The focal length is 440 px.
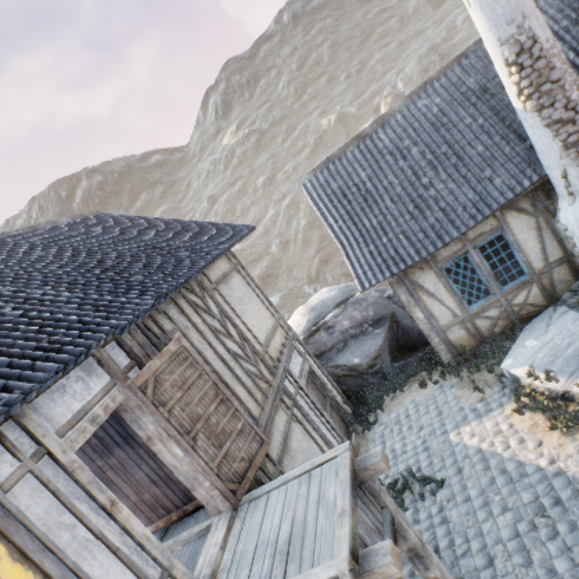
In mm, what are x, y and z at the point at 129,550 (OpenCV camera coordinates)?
(-1581, 2585, 4173)

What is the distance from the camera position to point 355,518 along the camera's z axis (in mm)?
4287

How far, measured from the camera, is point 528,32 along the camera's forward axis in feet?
26.8

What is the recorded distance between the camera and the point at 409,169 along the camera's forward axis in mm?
11021

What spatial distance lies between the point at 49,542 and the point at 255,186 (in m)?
68.0

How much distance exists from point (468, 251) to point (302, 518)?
783cm

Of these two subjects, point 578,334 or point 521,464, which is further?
point 578,334

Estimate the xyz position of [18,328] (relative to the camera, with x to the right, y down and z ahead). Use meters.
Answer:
(-2.94, 0.44, 4.77)

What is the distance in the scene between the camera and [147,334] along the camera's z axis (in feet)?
21.2

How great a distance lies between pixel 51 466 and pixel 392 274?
26.5ft

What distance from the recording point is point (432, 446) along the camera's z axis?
915 cm

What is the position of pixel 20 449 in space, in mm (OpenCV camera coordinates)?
(-2426, 1446, 3866)

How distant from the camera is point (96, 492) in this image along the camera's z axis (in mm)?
4187

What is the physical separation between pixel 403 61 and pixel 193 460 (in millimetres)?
76363

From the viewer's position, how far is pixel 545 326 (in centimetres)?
980

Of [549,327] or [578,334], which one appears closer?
[578,334]

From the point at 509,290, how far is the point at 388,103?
56.3m

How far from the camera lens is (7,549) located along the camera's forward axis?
3.33 m

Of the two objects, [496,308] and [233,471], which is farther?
[496,308]

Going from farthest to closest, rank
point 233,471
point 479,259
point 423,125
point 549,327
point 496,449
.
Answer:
point 423,125, point 479,259, point 549,327, point 496,449, point 233,471

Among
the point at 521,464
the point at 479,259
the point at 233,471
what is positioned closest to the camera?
the point at 233,471

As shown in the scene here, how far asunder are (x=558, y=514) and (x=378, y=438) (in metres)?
4.80

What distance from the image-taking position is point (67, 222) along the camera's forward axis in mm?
11330
